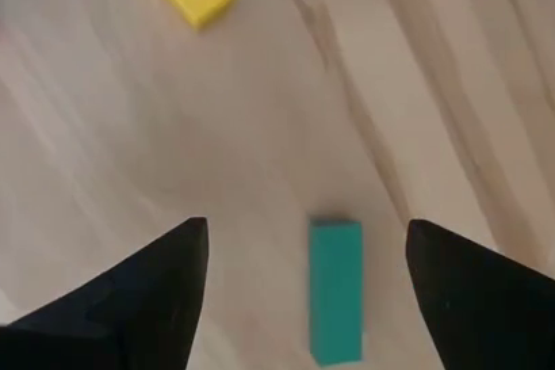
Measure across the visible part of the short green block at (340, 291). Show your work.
Real size ≈ 2.7 cm
Opposite edges: (309, 291), (363, 291)
Apparent size = 363 - 309 = 54 px
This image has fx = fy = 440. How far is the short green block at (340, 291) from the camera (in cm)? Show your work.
Depth = focal length · real size / apparent size = 440 · 2.7 / 54 = 22.0 cm
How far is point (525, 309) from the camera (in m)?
0.07
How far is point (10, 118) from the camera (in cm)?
19.6
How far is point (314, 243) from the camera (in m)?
0.22
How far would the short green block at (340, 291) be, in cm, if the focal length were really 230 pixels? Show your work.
Depth = focal length · real size / apparent size = 230 · 2.7 / 54 = 11.5 cm
